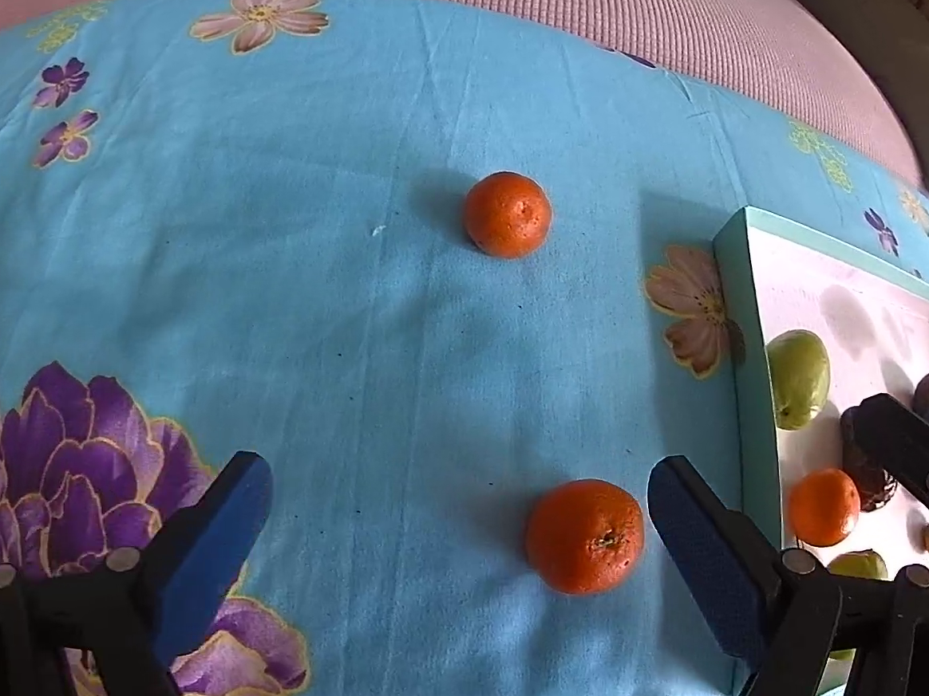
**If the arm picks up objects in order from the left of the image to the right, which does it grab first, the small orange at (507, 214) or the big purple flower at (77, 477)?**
The big purple flower.

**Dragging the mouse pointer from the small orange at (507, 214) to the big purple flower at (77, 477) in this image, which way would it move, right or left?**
Left.

